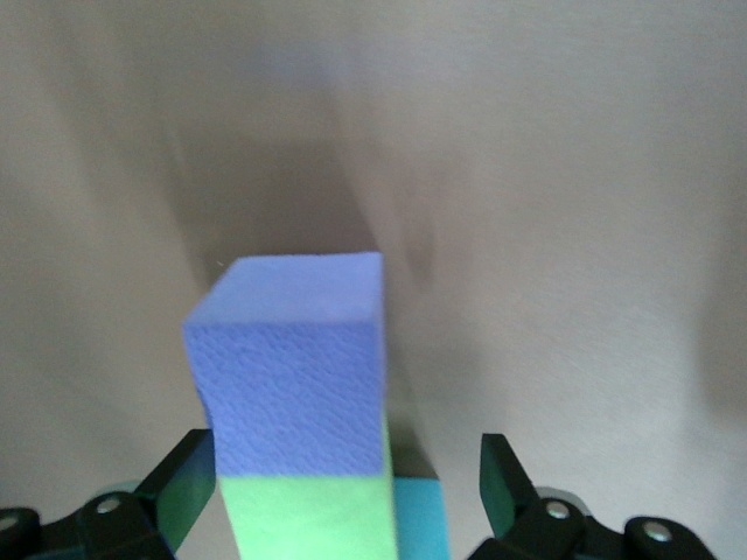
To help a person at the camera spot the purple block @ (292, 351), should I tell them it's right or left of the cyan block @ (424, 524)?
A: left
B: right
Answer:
A
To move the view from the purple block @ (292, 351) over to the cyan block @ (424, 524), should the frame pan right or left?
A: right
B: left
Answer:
A
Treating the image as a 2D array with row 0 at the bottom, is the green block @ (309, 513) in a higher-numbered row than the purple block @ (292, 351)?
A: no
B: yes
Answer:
A
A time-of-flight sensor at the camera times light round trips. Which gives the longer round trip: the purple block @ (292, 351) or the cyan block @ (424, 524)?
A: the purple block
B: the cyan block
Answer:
B
